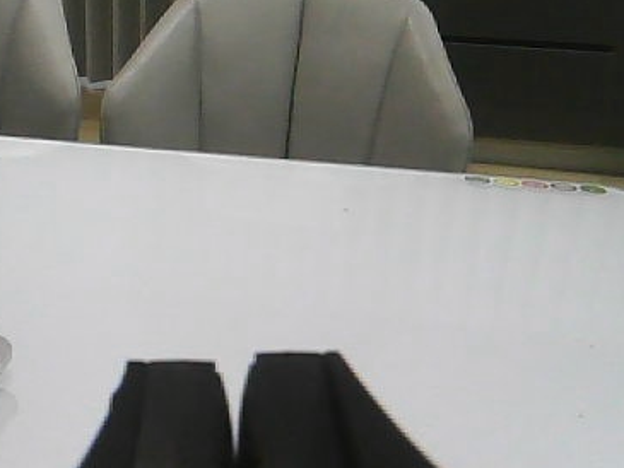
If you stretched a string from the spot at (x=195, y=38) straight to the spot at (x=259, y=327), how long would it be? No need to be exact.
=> 68 cm.
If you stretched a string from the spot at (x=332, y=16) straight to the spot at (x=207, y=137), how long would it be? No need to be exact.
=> 24 cm.
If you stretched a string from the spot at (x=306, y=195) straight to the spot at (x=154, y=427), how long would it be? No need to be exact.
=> 69 cm.
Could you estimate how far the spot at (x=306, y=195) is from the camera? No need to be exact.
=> 79 cm.
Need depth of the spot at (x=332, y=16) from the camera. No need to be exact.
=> 116 cm.
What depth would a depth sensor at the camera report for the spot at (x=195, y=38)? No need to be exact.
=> 114 cm.
